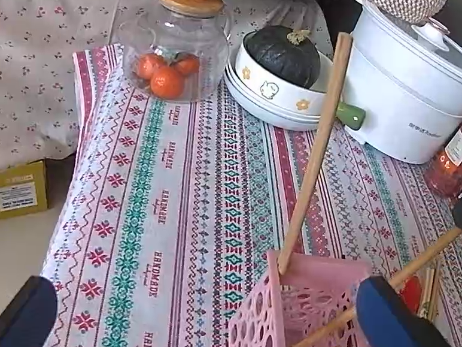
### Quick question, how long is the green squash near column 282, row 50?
9.8 cm

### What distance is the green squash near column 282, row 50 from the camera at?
42.1 cm

